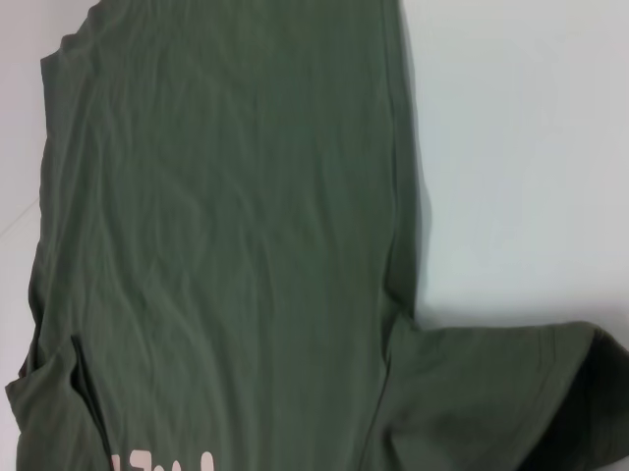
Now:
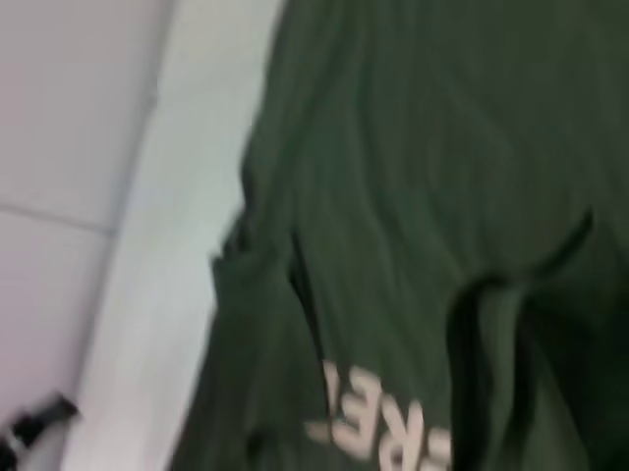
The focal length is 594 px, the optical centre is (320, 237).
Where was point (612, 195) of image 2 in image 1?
[264, 218]
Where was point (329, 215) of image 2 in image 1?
[99, 310]
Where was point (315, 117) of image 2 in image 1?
[80, 228]
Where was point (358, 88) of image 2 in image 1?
[106, 193]
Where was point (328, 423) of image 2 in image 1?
out of view
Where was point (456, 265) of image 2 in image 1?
[184, 315]
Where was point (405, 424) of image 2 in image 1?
out of view
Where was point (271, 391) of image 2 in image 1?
out of view
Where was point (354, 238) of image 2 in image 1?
[117, 324]
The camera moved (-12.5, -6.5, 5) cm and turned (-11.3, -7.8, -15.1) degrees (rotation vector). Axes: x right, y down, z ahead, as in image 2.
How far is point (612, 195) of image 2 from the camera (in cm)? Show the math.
In image 1: (264, 218)
Lens distortion: small
With the camera's turn undone = (264, 218) rotated by (11.3, 7.8, 15.1) degrees = (367, 96)
Disparity in x = 367 - 612 = -245 px
Pixels from centre = 367 - 320 = 47 px
Depth = (focal length × move right - pixels from centre × move ahead) / disparity = (594 × (-12.5) - 47 × 5) / (-245) = (-7425 - 235) / (-245) = -7660 / (-245) = 31.3 cm
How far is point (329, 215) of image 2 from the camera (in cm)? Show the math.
In image 1: (99, 310)
Lens distortion: small
With the camera's turn undone = (99, 310) rotated by (11.3, 7.8, 15.1) degrees = (190, 145)
Disparity in x = 190 - 329 = -139 px
Pixels from centre = 190 - 320 = -130 px
Depth = (focal length × move right - pixels from centre × move ahead) / disparity = (594 × (-12.5) - (-130) × 5) / (-139) = (-7425 - (-650)) / (-139) = -6775 / (-139) = 48.7 cm
